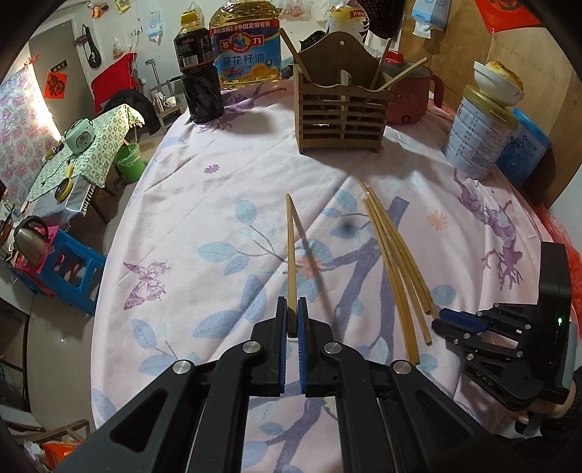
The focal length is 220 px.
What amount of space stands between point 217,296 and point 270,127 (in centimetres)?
32.6

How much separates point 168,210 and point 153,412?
0.286 m

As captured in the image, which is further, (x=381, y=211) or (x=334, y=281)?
(x=381, y=211)

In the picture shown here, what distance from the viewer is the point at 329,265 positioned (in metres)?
0.239

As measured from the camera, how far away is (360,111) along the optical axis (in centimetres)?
27.9

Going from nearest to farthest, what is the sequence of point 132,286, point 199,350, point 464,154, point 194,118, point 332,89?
1. point 199,350
2. point 132,286
3. point 332,89
4. point 464,154
5. point 194,118

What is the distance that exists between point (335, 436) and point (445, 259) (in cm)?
24.2

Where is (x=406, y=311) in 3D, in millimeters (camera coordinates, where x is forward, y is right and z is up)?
(209, 122, -68)

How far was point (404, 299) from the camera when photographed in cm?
21.6

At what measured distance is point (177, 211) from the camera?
27.7 centimetres

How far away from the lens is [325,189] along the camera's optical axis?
0.298 m

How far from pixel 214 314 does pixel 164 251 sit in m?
0.107

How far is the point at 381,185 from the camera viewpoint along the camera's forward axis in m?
0.305

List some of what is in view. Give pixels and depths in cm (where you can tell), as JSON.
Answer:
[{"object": "tin", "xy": [476, 142]}, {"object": "oil jug", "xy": [247, 47]}, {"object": "dark sauce bottle", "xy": [198, 72], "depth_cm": 31.2}, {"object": "blue box", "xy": [523, 152]}, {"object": "slatted wooden utensil holder", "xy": [343, 113], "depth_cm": 28.1}, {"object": "red pot", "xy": [413, 98], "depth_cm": 32.4}]

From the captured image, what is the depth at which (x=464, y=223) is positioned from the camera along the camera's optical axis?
0.272m

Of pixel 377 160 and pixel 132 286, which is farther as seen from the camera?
pixel 377 160

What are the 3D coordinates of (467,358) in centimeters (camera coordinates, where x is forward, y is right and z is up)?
(12.8, 15.0, -9.5)

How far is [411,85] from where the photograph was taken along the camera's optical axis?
297 millimetres
